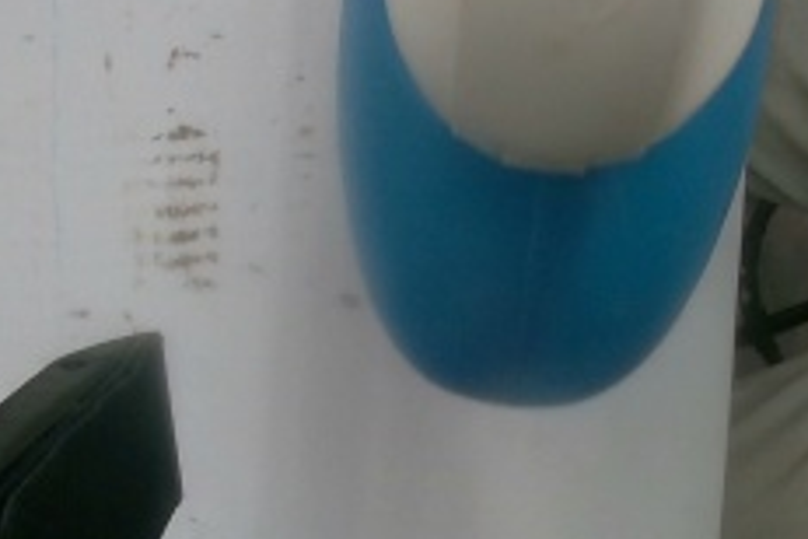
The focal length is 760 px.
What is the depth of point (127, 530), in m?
0.085
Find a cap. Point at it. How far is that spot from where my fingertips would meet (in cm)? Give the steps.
Where the fingertips would meet: pixel (495, 394), depth ~ 11.4 cm
Cap: pixel (564, 29), depth ~ 5.8 cm
Ahead = object depth - fingertip depth = 5.8 - 11.4 = -5.6 cm
Right of the fingertips ~ 0.1 cm
Down from the fingertips ~ -3.2 cm
Straight-line distance = sqrt(ahead**2 + right**2 + down**2) = sqrt((-5.6)**2 + 0.1**2 + (-3.2)**2) = 6.5 cm
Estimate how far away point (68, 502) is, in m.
0.073
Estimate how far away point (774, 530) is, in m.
0.445
